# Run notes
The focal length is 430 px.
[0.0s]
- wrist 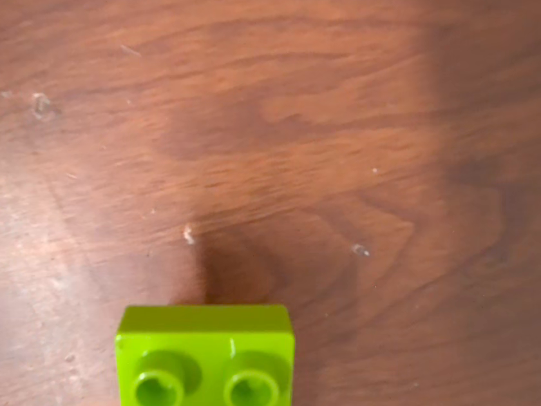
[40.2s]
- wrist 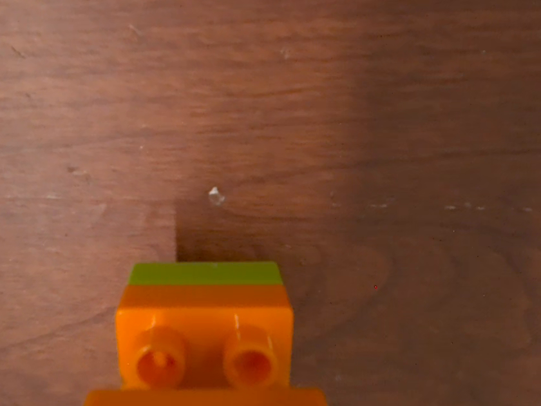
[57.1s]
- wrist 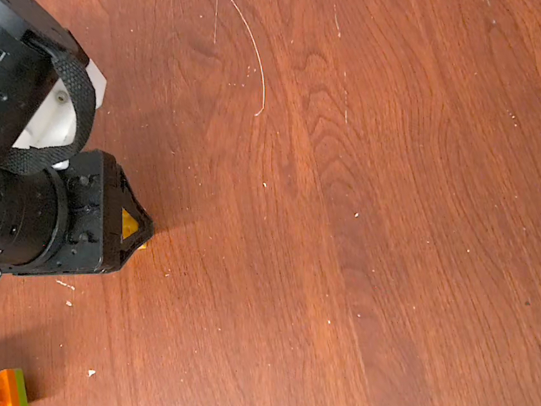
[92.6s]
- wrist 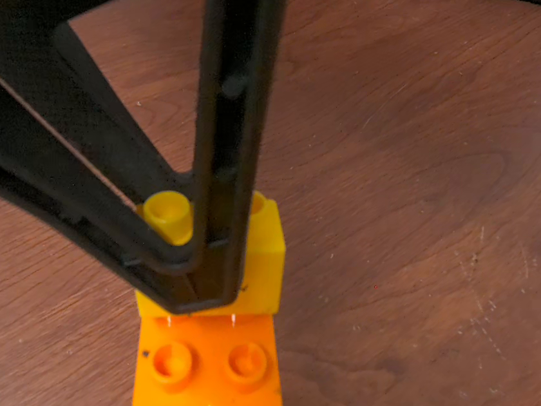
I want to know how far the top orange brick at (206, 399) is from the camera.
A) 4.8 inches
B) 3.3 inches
B
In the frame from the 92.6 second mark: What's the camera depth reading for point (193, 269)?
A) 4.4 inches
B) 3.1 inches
B
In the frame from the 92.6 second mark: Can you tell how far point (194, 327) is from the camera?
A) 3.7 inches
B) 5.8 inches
A
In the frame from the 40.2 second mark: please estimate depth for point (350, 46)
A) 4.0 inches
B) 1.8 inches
A
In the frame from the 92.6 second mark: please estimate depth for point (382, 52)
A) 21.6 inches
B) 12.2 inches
B
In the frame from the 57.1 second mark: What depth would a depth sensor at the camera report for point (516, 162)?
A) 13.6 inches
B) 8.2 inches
A
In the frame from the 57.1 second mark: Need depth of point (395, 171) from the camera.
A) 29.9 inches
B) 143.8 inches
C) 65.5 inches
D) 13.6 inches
D
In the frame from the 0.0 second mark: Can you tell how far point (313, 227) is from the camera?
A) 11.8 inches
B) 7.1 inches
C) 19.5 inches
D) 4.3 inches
D
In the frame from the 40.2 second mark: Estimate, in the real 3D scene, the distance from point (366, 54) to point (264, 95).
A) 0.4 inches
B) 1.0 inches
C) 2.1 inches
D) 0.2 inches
B
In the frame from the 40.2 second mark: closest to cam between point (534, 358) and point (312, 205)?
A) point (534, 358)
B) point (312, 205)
B
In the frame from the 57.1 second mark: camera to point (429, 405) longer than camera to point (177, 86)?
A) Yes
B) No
B
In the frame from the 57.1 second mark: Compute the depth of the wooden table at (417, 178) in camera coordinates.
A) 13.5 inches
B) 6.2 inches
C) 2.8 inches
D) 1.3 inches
A
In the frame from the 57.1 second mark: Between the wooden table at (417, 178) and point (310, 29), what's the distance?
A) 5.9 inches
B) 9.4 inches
A
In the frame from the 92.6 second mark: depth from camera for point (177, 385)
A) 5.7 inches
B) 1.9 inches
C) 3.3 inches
C
